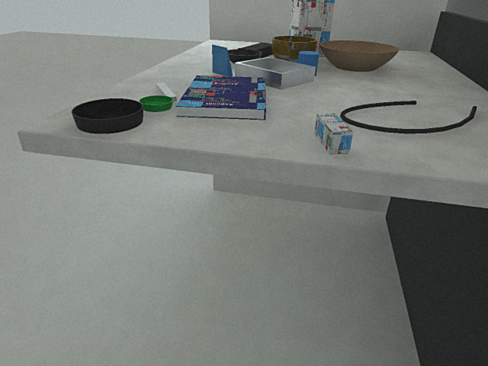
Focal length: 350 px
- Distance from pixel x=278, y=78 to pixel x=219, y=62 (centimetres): 16
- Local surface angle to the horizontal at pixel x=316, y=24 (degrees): 90
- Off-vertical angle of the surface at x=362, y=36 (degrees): 0
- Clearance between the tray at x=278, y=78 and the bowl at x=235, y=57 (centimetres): 4
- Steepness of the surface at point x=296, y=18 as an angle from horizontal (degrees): 89
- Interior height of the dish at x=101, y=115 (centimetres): 2
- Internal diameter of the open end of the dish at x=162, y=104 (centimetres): 5
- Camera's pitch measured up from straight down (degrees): 60
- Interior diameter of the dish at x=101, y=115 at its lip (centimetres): 9
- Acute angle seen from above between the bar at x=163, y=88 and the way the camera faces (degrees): 25
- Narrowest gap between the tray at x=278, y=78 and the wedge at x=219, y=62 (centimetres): 1
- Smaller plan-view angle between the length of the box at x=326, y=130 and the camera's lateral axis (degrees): 84
